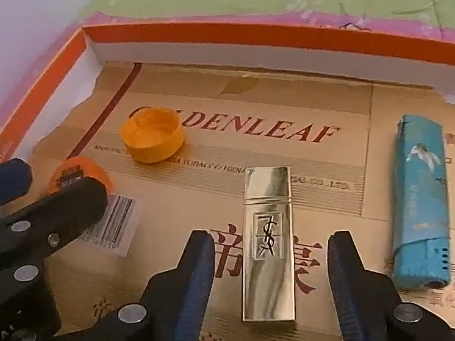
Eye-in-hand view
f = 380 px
- For the teal lighter seen at <419, 201> to come late in a sideways sweep across the picture, which side should the sweep start on, right or left?
- left
- Is the claim 'the teal lighter seen at <419, 201> is not on the left side of the photo' correct?
- yes
